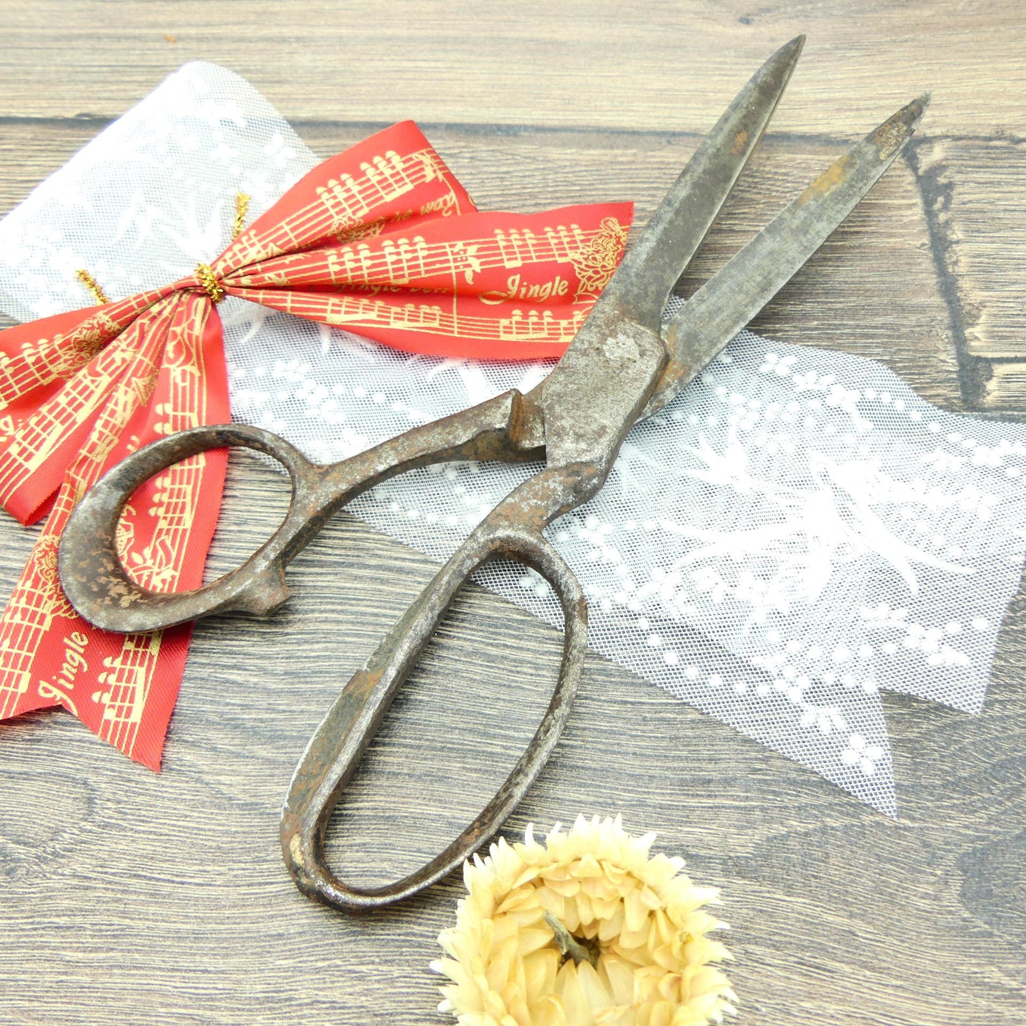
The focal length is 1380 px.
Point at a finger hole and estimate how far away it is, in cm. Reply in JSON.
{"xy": [445, 739], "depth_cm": 31.9}
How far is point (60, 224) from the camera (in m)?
0.380
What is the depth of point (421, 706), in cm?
32.1
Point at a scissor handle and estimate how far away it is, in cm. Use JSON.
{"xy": [295, 530], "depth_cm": 30.8}
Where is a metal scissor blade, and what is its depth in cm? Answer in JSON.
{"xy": [777, 254], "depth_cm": 34.4}
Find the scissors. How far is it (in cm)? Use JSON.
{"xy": [496, 430], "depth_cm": 31.7}
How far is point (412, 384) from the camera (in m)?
0.360
